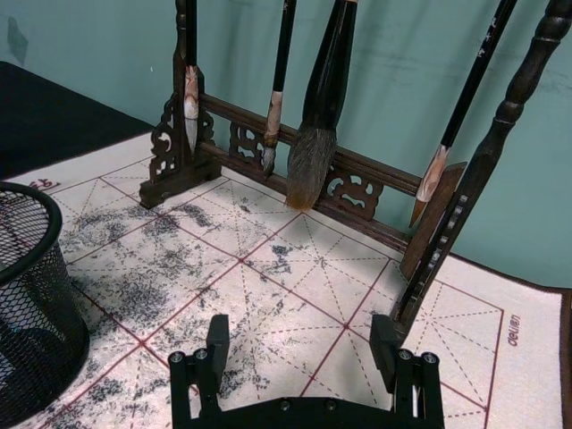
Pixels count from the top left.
distance from camera to point (x=66, y=21)	0.520 meters
distance from point (x=400, y=134) to point (x=66, y=189)	0.333 meters
point (x=14, y=111) observed depth	0.478 meters
